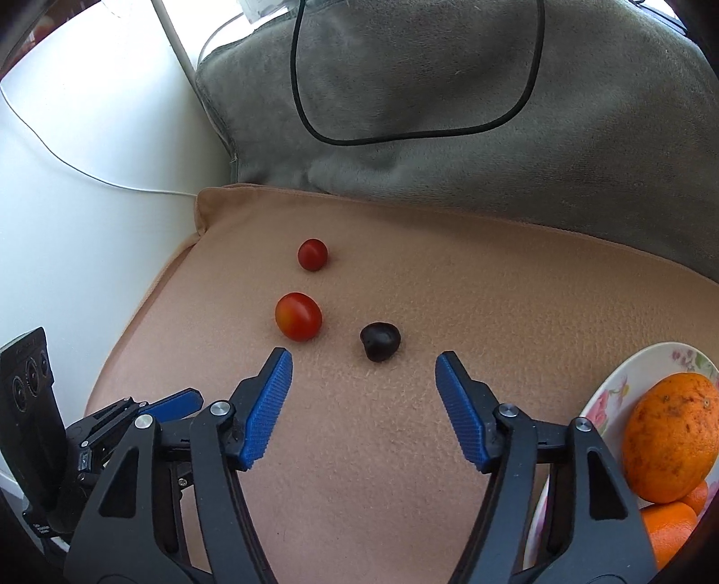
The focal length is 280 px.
The spot at <312, 83> sits 16.7 cm from the camera.
In camera coordinates, the spot at <559, 152> has a depth of 11.3 cm.
The spot at <379, 436> and the spot at <559, 152> are 19.2 cm apart.
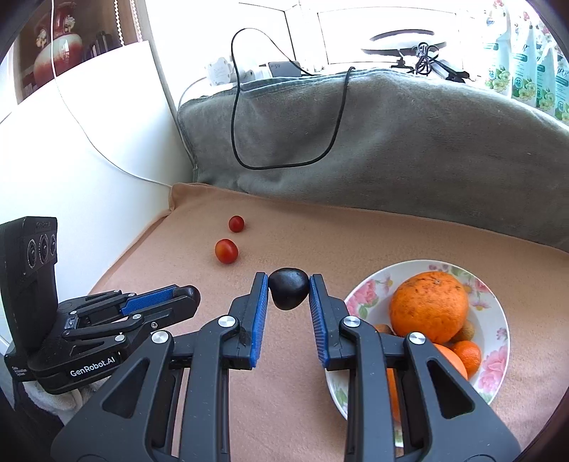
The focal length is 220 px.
The spot at <204, 374> sits 5.0 cm from the camera.
In camera coordinates, the spot at <155, 57> has a depth of 29.1 cm.
The spot at <391, 203> and the spot at <204, 374> are 27.6 cm apart.
